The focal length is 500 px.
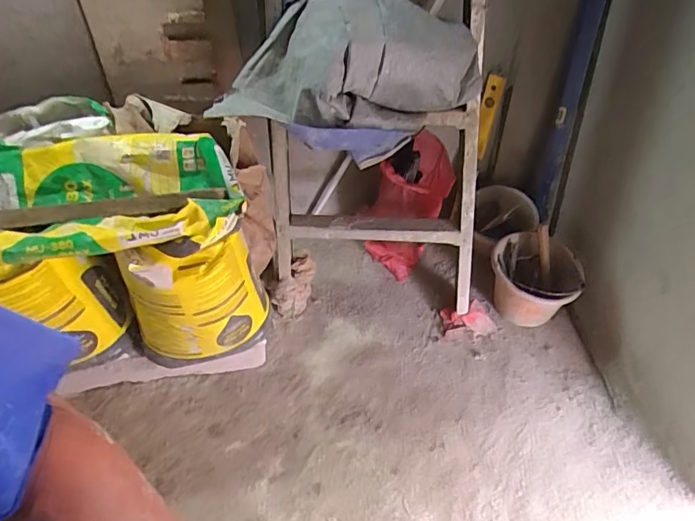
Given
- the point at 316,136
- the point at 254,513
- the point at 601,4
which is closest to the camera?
the point at 316,136

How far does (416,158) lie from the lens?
1447mm

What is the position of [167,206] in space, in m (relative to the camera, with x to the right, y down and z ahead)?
(-0.381, -0.115, 1.078)

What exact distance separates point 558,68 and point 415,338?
97.0cm

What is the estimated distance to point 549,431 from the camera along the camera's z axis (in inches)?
52.23

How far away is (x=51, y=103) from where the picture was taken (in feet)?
4.274

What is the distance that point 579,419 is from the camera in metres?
1.342

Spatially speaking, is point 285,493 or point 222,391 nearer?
point 285,493

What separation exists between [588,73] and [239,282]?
1.166 meters

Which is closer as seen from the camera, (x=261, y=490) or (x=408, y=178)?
(x=261, y=490)

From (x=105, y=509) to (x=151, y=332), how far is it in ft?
3.174

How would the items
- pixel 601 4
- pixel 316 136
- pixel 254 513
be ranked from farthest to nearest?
pixel 601 4
pixel 254 513
pixel 316 136

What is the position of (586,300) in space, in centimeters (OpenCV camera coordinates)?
(78.9, 13.1, 161.6)

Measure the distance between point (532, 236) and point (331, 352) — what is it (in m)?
0.747

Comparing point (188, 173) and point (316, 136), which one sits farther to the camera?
point (188, 173)

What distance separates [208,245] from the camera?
1.063 metres

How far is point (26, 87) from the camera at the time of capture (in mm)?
1317

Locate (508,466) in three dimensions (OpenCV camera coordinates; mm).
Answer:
(413, 526, 1259)

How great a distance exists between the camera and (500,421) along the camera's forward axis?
4.405 feet

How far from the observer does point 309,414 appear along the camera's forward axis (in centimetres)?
138.8

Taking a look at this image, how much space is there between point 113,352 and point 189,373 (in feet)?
0.676

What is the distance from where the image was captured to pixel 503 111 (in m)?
1.728

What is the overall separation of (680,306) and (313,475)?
106.4cm
